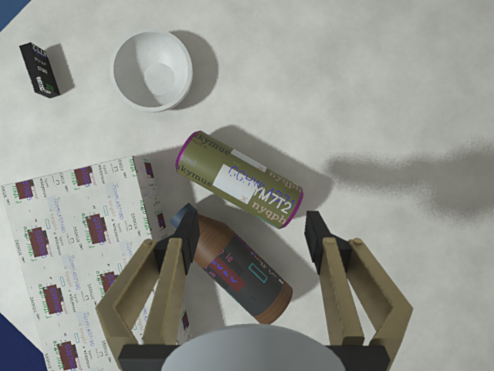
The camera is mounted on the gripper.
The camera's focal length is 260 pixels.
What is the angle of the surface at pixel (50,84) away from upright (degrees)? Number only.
0
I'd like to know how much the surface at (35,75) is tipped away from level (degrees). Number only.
1
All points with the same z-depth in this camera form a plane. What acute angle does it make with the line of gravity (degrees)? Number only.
88
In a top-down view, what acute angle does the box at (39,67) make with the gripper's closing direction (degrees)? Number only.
73
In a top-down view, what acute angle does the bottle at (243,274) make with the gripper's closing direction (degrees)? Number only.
45
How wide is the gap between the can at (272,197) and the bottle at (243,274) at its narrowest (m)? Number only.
0.02
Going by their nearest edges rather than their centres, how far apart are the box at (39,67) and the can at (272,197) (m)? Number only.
0.17
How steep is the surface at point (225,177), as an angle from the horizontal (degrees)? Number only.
9
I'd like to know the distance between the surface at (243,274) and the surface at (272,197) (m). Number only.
0.08
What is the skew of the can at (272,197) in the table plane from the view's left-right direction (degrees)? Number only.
29
